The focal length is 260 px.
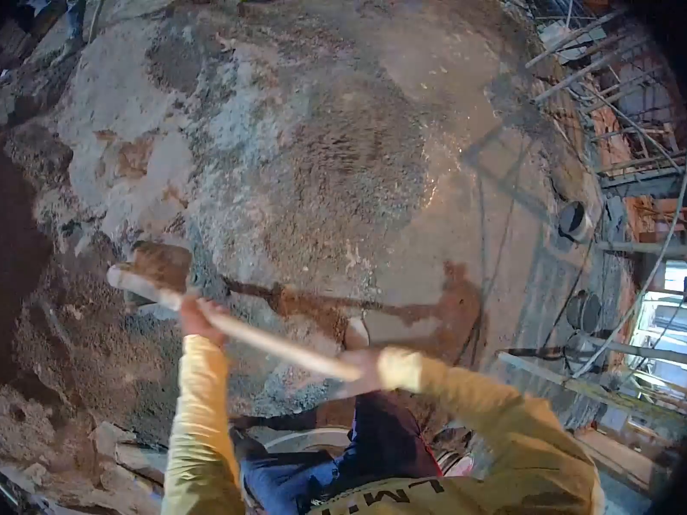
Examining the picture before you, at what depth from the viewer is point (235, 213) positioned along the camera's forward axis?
0.689 metres

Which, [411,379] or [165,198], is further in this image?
[165,198]

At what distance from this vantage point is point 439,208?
3.832 feet

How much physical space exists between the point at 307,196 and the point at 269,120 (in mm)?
266

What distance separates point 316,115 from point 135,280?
0.695 m

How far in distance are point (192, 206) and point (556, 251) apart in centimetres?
197.6

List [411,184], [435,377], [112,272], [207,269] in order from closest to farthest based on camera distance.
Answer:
[435,377] → [112,272] → [207,269] → [411,184]

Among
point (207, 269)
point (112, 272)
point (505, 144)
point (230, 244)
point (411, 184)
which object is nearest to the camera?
point (112, 272)

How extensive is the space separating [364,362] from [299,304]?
44.0 centimetres

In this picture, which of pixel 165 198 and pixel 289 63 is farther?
pixel 289 63

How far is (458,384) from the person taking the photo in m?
0.348

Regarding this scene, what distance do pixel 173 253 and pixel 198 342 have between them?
30.9cm

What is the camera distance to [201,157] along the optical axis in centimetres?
81.9

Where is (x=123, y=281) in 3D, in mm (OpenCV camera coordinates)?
(-464, 45, 414)

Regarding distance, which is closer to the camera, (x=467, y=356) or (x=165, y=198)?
(x=165, y=198)

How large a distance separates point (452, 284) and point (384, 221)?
0.451 metres

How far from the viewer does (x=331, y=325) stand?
0.951 metres

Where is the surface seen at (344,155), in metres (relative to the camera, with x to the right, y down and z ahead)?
(0.007, -0.333, 0.815)

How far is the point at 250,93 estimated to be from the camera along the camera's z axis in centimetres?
70.5

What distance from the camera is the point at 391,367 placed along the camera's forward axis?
1.288 ft

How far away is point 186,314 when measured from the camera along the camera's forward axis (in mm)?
427

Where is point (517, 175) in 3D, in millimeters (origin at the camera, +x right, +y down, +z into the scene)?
(1052, -499, 1282)

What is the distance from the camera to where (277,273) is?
2.392 feet
